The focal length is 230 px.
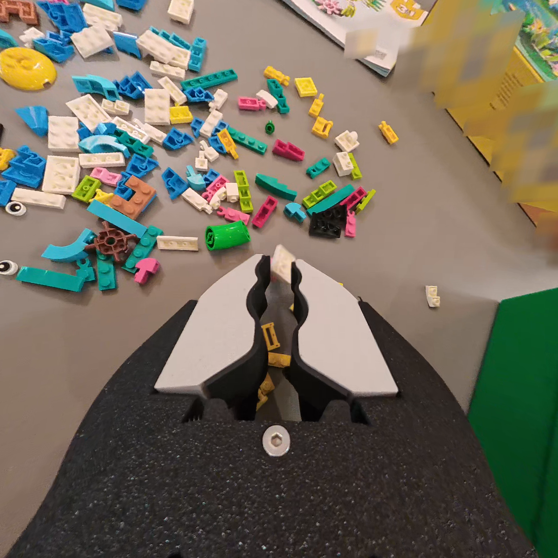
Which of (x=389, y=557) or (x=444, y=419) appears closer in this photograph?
(x=389, y=557)

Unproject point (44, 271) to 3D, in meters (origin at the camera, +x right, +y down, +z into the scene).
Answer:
(-0.128, -0.004, 0.127)

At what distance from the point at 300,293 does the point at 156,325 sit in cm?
9.5

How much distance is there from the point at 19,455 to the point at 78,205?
13.4 centimetres

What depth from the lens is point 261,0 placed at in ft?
0.731

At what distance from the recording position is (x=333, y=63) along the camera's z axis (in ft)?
0.738

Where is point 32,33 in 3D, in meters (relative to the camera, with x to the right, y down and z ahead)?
(-0.168, -0.168, 0.160)

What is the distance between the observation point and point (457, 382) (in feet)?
0.575

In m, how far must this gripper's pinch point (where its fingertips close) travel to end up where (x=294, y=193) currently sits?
0.062

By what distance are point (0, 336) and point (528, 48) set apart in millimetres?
418

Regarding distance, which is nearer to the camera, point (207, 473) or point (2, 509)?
point (207, 473)

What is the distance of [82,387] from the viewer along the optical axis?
12.5 centimetres

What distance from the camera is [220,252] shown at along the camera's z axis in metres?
0.159

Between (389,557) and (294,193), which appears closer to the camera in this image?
(389,557)

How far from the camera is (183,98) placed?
0.171m

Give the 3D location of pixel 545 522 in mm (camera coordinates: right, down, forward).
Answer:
(122, 112, 107)

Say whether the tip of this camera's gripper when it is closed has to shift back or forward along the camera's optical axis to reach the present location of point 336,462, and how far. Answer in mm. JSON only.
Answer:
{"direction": "back", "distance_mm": 97}

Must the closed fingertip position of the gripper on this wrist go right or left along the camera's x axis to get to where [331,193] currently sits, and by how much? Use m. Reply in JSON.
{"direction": "right", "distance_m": 0.042}

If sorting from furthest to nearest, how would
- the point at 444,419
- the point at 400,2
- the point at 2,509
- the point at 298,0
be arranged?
1. the point at 400,2
2. the point at 298,0
3. the point at 2,509
4. the point at 444,419

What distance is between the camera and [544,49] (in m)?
0.196

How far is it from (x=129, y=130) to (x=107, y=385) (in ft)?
0.564

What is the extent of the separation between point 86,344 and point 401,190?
25.6cm

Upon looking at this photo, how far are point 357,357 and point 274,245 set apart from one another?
4.39 inches

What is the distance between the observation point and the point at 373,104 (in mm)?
224

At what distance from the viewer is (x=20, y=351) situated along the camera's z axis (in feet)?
0.402

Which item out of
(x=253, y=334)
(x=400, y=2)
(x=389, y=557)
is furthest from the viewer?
(x=400, y=2)

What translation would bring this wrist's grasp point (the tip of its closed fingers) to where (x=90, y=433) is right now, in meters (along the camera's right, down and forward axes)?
(-0.043, 0.045, -0.090)
